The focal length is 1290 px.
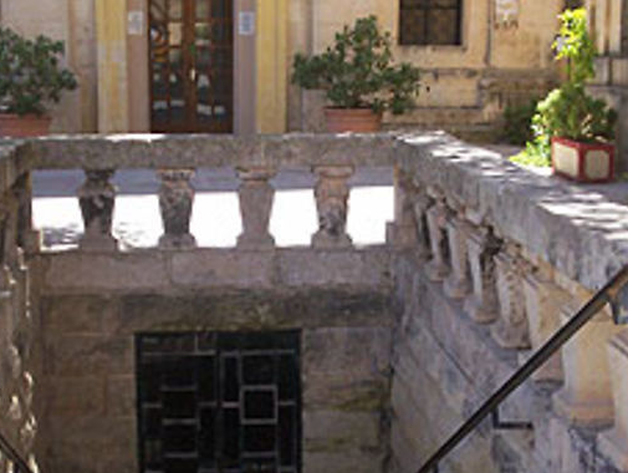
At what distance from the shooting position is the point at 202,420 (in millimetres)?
8347

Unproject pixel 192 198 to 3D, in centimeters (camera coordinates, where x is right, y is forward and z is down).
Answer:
(-74, 790, -23)

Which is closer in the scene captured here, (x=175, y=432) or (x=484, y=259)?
(x=484, y=259)

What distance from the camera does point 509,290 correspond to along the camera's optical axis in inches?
204

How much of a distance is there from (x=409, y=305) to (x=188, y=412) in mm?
1729

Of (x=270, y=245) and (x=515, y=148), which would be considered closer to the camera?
(x=270, y=245)

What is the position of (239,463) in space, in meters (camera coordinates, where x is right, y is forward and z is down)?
(-0.49, 8.42, 1.49)

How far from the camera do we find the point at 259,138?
25.0 feet

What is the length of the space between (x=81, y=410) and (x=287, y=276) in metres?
1.55

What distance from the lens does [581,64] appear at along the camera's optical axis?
14.2 metres

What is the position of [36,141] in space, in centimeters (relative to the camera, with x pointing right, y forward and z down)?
(-162, 756, -55)

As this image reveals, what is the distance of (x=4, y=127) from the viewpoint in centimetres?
1492

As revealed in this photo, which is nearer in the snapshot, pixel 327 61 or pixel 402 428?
pixel 402 428

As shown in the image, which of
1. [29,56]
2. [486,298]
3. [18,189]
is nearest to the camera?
[486,298]

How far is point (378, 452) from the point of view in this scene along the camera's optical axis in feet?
27.0

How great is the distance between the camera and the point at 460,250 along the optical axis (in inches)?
247

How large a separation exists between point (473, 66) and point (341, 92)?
244 cm

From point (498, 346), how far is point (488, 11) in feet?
40.7

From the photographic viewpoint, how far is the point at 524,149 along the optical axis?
1589cm

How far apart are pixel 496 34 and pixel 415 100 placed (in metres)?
1.41

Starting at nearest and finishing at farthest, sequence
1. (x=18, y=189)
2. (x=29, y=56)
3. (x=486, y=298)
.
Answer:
(x=486, y=298) → (x=18, y=189) → (x=29, y=56)

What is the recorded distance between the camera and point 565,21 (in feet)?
53.9

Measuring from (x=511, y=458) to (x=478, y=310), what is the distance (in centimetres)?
103
